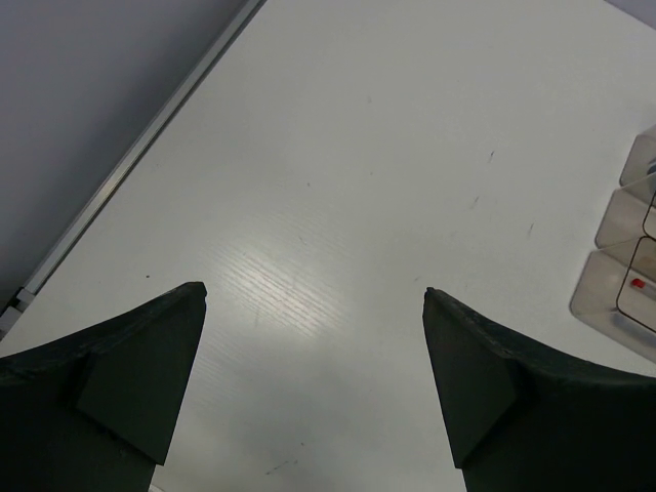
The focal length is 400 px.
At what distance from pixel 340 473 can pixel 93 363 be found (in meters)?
0.324

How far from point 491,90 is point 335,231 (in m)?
0.240

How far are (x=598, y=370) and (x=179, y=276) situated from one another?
13.80 inches

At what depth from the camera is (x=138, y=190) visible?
0.383m

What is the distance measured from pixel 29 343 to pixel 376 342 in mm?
307

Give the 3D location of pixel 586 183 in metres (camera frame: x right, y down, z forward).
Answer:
(0.280, -0.071, 0.432)

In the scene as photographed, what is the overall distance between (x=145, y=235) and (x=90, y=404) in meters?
0.323

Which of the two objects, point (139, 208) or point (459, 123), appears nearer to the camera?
point (139, 208)

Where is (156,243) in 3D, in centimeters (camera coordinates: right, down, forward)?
(-16.0, -0.6, 37.4)

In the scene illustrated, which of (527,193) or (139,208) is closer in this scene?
(139,208)

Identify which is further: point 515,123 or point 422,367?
point 515,123

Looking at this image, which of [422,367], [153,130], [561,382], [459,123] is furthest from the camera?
[459,123]

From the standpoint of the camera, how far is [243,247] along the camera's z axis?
381 millimetres

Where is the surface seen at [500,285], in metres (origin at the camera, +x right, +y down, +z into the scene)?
(0.172, 0.035, 0.399)

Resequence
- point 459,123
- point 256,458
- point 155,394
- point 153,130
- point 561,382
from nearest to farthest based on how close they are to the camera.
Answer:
1. point 561,382
2. point 155,394
3. point 256,458
4. point 153,130
5. point 459,123

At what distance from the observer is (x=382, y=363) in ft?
1.220

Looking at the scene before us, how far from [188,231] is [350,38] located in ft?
0.893

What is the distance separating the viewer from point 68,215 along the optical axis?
390mm

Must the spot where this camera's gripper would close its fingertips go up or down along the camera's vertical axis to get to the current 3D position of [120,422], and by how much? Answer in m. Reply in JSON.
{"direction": "down", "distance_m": 0.023}

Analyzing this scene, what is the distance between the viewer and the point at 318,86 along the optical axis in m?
0.424

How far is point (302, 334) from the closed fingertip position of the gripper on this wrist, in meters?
0.230

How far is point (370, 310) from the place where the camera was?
381 millimetres

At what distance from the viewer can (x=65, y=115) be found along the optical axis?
1.100ft

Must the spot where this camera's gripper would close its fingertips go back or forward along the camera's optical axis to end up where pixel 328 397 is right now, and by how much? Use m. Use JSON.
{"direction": "forward", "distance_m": 0.211}

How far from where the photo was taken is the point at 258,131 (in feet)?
1.336

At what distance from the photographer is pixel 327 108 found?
1.378 feet

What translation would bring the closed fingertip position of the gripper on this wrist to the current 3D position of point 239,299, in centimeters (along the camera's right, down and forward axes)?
(-7.6, 2.9, 22.2)
